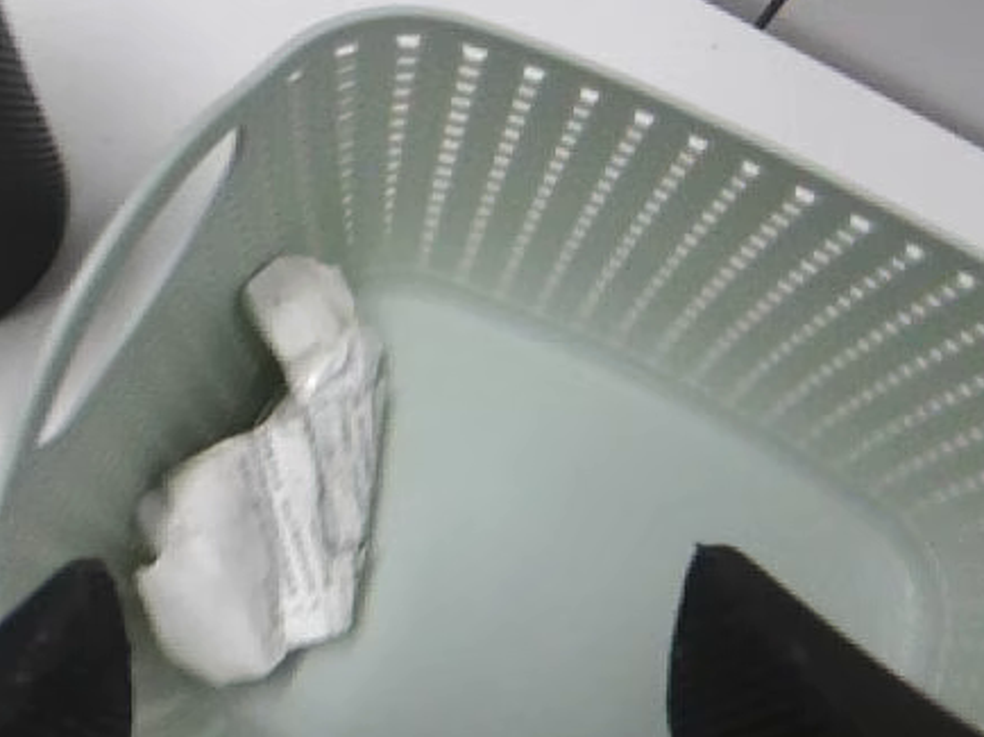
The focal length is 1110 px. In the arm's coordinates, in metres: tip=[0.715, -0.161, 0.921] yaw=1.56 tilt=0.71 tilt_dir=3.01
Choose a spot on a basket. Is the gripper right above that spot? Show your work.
Basket: at (642, 205)
Going straight down, the gripper lands at: (342, 686)
Gap right in the image ≈ 0.055 m
Gap up in the image ≈ 0.089 m
Image right, in the arm's axes = (cos(yaw), sin(yaw)) = (cos(1.56), sin(1.56)) = (0.011, 1.000)
Image up, in the arm's axes = (-sin(yaw), cos(yaw)) = (-1.000, 0.011)
Move = gap right · image right + gap up · image up = 0.055 · (0.011, 1.000) + 0.089 · (-1.000, 0.011) = (-0.088, 0.056) m
Target = tip + move = (0.715, -0.161) + (-0.088, 0.056) = (0.627, -0.105) m
Distance to move = √((-0.088)² + 0.056²) = 0.104 m
Lined up (within 0.02 m)? 0.104 ≥ 0.02, so no
